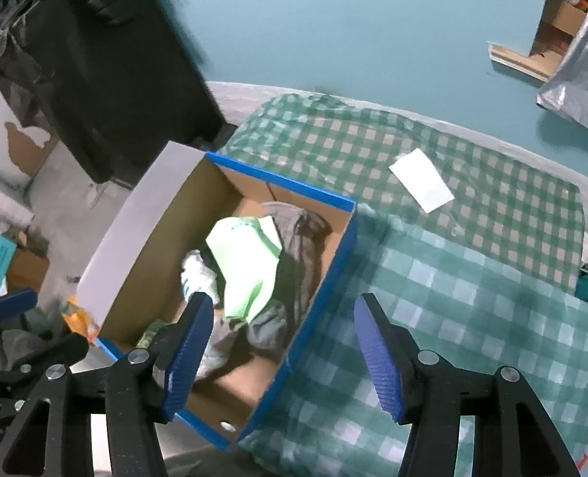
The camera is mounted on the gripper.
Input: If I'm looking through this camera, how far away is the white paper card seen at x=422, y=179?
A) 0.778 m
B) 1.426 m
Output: A)
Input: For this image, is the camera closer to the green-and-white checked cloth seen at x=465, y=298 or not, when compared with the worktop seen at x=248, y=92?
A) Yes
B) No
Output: A)
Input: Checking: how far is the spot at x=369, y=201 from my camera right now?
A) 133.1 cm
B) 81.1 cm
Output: B)
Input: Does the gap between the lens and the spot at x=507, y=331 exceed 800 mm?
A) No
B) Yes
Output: A)
